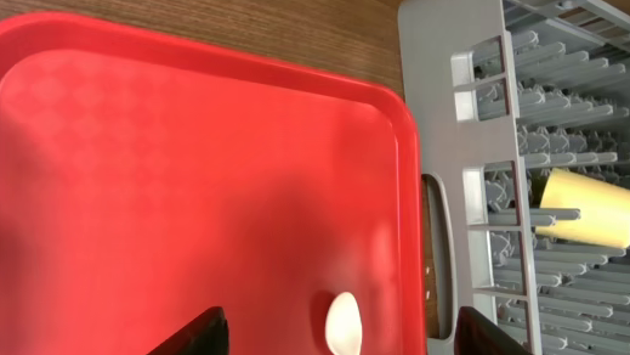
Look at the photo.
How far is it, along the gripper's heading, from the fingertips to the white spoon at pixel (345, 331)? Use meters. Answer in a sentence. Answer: The fingertips would come level with the white spoon at pixel (345, 331) after a forward move of 0.146 m.
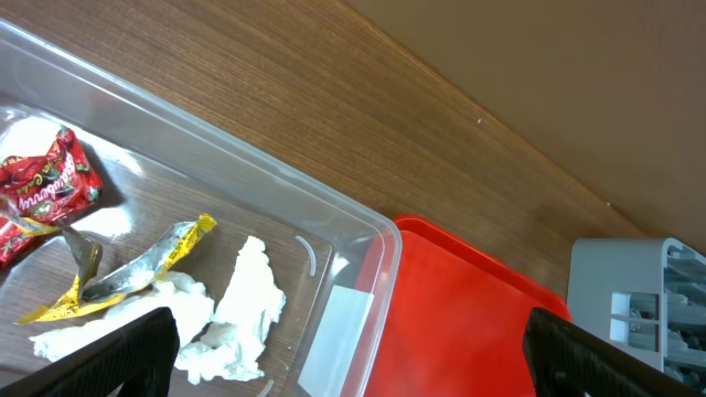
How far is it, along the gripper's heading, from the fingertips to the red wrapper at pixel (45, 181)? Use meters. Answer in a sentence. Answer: The fingertips would come level with the red wrapper at pixel (45, 181) after a forward move of 0.143 m.
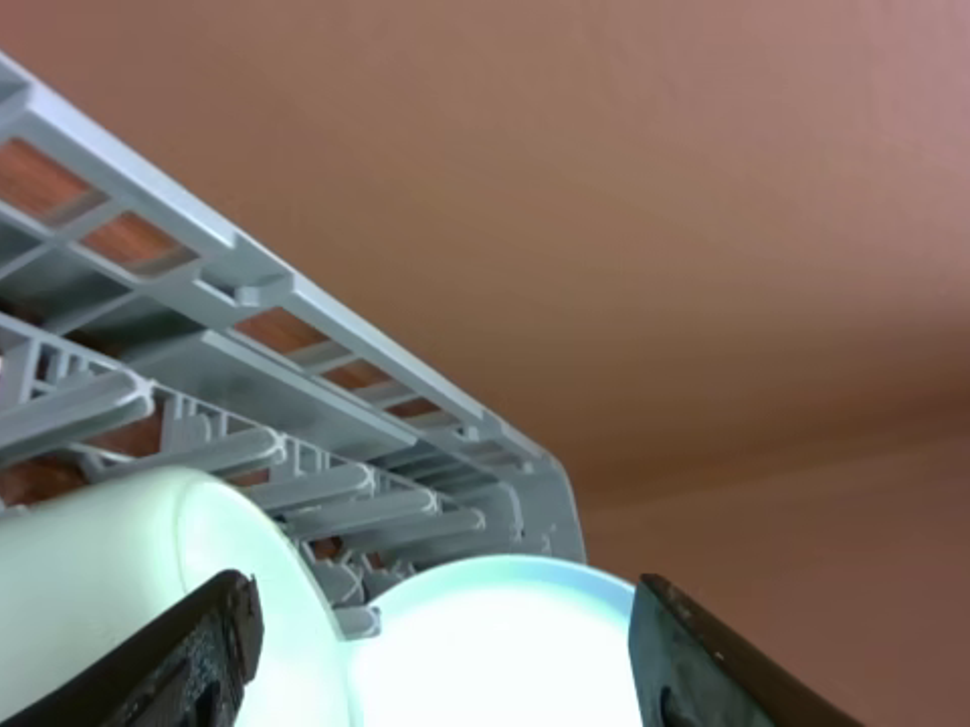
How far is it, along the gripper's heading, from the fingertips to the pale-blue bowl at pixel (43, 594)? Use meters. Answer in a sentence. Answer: The fingertips would come level with the pale-blue bowl at pixel (43, 594) after a forward move of 0.037 m.
